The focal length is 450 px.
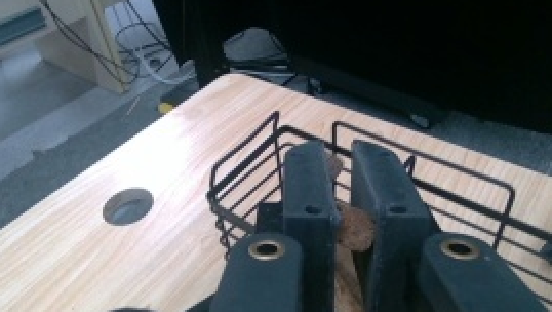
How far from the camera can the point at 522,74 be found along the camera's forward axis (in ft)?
3.850

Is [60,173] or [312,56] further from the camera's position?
[312,56]

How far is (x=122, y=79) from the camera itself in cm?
169.6

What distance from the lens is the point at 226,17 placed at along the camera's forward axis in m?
1.557

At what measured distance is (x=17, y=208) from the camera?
51.52 inches

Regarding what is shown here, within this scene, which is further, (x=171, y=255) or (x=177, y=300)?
(x=171, y=255)

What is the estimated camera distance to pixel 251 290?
0.204ft

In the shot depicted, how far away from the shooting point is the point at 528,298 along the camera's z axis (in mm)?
58

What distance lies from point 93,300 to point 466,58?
46.39 inches

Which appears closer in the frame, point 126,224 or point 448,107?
point 126,224

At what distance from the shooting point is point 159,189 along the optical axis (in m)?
0.460

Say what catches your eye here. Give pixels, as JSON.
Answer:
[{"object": "basket", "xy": [429, 185]}]

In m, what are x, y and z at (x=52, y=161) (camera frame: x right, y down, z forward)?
(-0.718, 0.016, 1.456)

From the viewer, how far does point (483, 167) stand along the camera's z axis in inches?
17.52

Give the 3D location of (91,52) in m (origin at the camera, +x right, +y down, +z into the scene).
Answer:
(-0.627, -0.353, 1.534)

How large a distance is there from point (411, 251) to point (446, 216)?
349 mm

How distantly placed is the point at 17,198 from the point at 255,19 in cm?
98.0

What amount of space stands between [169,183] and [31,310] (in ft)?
0.539
